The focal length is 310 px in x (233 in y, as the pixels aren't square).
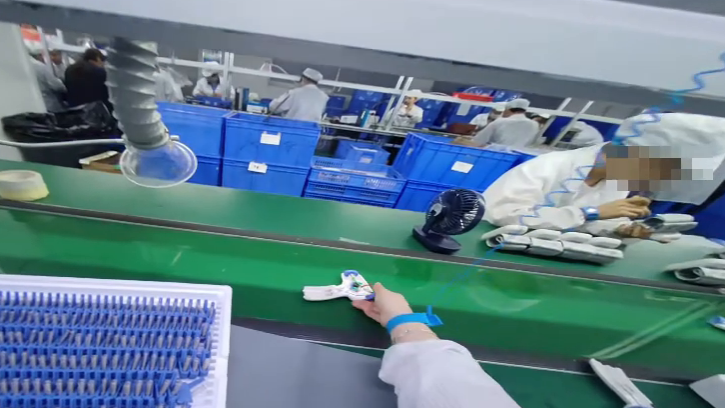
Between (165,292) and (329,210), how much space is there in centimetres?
75.9

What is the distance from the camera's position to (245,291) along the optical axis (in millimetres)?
509

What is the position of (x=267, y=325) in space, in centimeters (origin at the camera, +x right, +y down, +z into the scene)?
(-14.0, 25.0, 43.5)

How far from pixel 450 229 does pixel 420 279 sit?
0.885 feet

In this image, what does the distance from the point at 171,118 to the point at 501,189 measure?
5.772 feet

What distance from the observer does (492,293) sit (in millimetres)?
1479

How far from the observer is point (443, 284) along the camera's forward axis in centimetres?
152.0

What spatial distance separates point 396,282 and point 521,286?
79.1 centimetres

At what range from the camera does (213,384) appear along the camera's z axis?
26.5cm

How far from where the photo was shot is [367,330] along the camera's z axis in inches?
19.41

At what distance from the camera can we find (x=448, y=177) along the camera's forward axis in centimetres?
233.1

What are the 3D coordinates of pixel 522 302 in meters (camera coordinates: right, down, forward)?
(0.621, 0.539, 1.421)

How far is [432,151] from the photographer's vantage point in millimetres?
2225

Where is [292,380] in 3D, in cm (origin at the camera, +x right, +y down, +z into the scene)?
(-8.2, 30.4, 35.1)

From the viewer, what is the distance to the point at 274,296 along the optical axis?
518mm

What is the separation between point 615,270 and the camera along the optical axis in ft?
3.874
